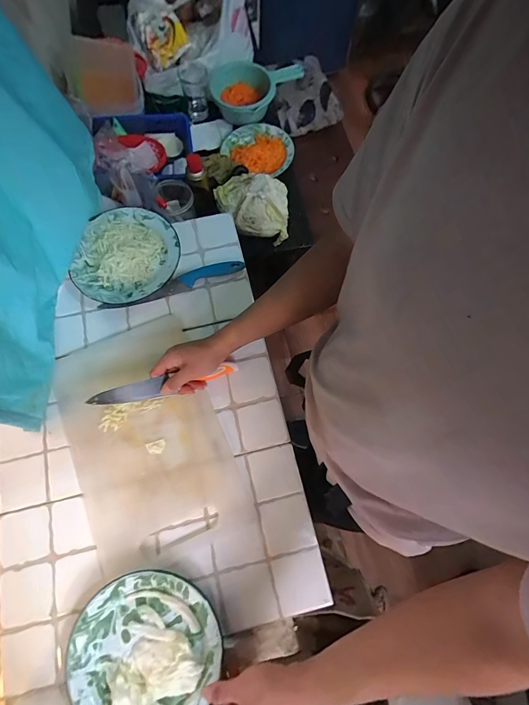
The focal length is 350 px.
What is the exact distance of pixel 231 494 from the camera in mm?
576

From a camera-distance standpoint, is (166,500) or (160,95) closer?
(166,500)

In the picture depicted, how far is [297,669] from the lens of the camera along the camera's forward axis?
41.8 centimetres

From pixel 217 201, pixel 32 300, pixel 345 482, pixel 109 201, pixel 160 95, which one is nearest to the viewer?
pixel 345 482

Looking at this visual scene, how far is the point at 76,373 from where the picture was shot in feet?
2.044

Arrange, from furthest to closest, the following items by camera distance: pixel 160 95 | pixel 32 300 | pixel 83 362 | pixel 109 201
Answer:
pixel 160 95 > pixel 109 201 > pixel 83 362 > pixel 32 300

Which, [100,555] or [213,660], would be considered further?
[100,555]

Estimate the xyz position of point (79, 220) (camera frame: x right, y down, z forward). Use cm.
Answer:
(-36.1, -25.7, 67.4)

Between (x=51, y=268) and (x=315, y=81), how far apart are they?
1.388m

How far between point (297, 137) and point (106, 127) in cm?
82.9

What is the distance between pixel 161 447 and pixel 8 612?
318 millimetres

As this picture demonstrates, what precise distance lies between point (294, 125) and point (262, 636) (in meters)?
1.624

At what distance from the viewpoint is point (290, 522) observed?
56.3cm

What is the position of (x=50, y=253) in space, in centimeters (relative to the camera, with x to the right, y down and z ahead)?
(-39.2, -18.2, 63.2)

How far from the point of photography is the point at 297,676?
0.410 meters

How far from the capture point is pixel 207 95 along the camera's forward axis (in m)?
1.031

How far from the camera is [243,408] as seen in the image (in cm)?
61.8

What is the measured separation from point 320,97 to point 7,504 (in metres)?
1.701

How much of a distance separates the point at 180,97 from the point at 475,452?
1197 mm

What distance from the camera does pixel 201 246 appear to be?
711mm

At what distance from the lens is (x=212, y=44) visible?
1031 mm

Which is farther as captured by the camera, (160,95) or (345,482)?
(160,95)

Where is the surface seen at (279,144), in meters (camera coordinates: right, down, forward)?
(0.045, -0.607, 1.007)
